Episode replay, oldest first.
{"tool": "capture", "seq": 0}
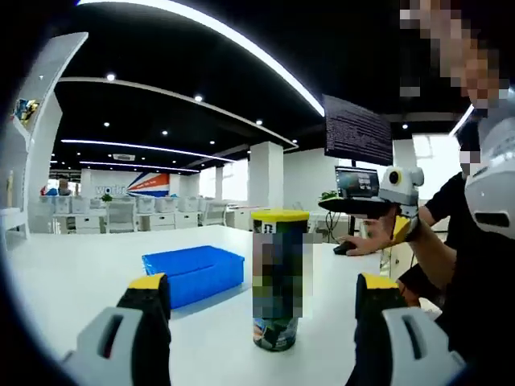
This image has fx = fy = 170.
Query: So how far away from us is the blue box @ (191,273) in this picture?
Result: 0.29 m
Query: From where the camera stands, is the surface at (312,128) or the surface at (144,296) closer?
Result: the surface at (144,296)
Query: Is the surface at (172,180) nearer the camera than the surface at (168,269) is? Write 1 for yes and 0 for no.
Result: 0
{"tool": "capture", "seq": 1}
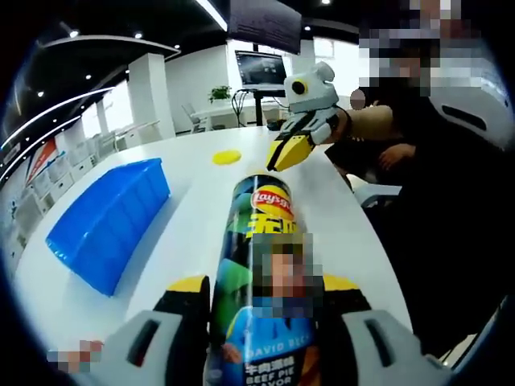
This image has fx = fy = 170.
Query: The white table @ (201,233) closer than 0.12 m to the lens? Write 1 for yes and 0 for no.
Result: 0
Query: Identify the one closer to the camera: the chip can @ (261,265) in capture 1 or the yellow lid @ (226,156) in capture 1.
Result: the chip can
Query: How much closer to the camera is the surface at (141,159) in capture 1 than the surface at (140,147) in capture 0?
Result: 3.58 m
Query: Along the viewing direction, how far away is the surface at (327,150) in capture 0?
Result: 0.80 m
